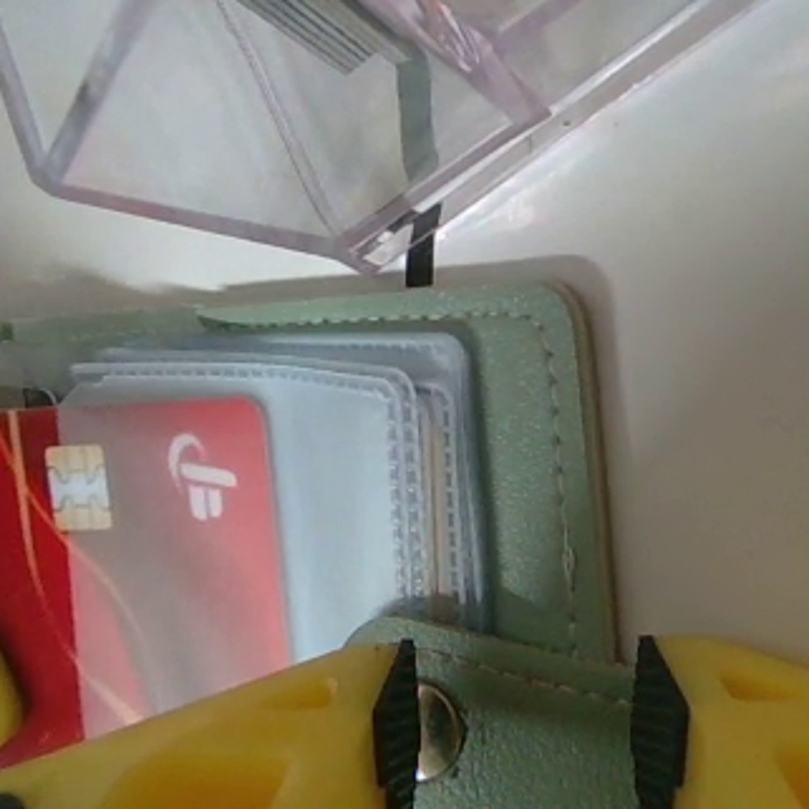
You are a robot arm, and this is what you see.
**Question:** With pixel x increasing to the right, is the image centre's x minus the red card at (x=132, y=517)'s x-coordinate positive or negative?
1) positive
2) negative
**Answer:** 1) positive

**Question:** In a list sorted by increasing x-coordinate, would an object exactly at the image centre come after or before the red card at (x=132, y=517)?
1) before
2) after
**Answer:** 2) after

